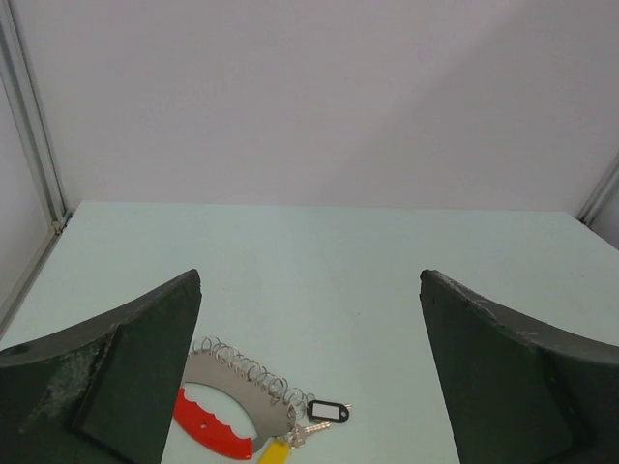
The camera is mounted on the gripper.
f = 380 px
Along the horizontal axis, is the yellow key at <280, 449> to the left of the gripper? Yes
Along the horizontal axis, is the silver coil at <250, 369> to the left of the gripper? Yes
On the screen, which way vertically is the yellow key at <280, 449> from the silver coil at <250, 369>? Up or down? Down
